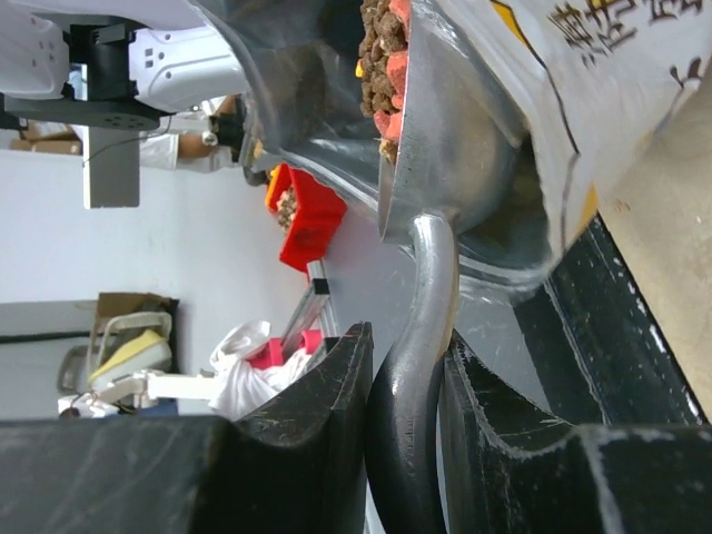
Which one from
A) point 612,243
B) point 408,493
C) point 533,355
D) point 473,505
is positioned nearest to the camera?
point 473,505

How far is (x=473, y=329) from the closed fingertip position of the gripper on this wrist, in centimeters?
32.7

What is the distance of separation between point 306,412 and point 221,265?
2732 millimetres

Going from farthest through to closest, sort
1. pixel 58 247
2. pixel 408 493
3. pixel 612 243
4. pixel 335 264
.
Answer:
pixel 58 247 → pixel 335 264 → pixel 612 243 → pixel 408 493

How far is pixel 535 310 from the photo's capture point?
1.243ft

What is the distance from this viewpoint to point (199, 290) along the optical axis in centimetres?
261.7

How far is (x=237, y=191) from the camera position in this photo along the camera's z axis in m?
2.966

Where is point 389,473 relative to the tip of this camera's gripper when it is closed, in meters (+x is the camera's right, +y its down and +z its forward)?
(-0.008, 0.015, -0.047)

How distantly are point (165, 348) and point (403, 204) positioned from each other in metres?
2.372

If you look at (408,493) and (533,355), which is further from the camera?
(533,355)

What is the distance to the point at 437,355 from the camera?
0.377 feet

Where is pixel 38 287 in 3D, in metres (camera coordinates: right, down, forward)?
(-1.453, 0.097, 2.383)

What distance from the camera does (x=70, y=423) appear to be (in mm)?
36

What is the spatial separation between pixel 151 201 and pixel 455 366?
290.2 cm

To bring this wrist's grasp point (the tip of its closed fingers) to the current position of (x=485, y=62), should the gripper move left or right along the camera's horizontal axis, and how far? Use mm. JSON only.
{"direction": "right", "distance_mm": 19}

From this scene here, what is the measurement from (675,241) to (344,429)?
0.917ft

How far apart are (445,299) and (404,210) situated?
0.095 ft

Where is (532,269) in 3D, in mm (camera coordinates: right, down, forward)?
(56, 1, 149)

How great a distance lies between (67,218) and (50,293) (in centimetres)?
40.4

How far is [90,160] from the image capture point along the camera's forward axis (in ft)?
3.624

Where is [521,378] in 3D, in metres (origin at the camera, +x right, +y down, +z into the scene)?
(0.141, 0.095, 0.397)

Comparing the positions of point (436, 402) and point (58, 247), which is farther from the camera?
point (58, 247)

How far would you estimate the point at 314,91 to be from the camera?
0.224m

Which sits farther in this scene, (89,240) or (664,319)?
(89,240)

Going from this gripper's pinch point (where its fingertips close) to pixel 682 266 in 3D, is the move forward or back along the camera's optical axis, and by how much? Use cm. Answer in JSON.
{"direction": "forward", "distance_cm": 12.5}

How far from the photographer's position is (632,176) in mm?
304

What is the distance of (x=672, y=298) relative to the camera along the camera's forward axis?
10.96 inches
